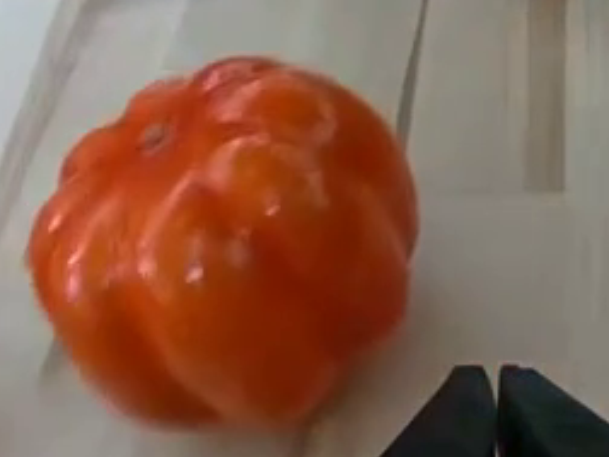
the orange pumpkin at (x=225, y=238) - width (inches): 3
